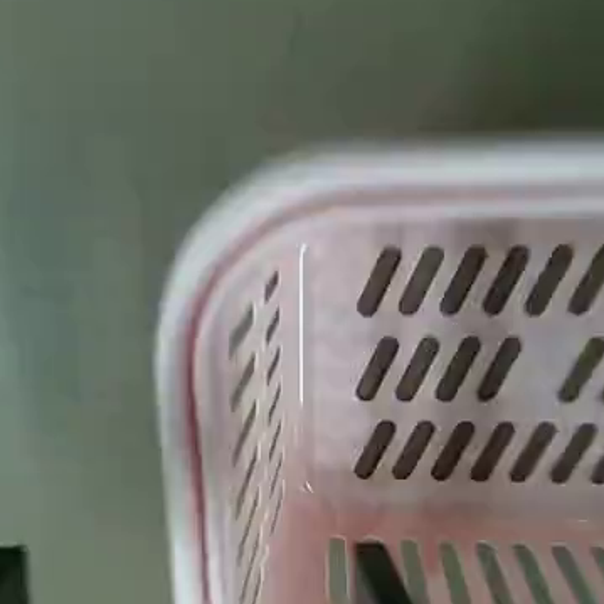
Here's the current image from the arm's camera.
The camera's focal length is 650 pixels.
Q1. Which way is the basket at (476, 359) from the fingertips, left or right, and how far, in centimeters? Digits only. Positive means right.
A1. +11.9

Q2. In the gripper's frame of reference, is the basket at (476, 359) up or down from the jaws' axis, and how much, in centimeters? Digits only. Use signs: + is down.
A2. -2.4

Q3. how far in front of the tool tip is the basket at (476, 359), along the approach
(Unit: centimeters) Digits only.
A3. 14.2

